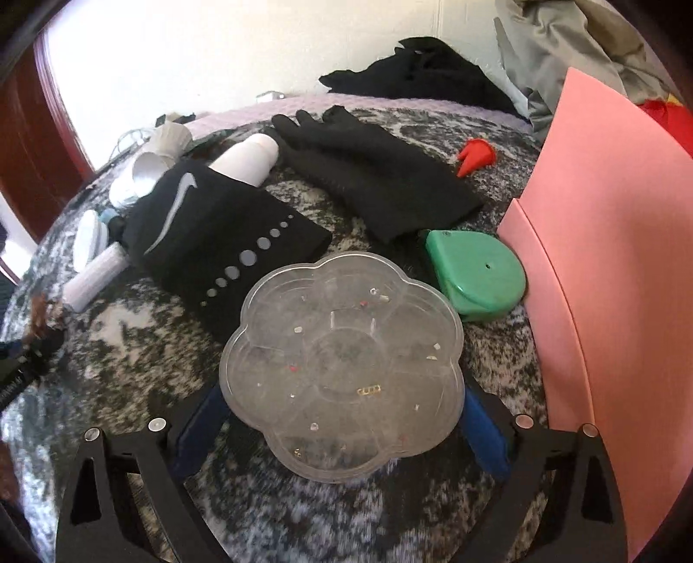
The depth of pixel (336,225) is one hundred eighty-three millimetres.
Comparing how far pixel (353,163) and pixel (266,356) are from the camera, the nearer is pixel (266,356).
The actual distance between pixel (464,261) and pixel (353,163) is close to one hundred twenty-three millimetres.
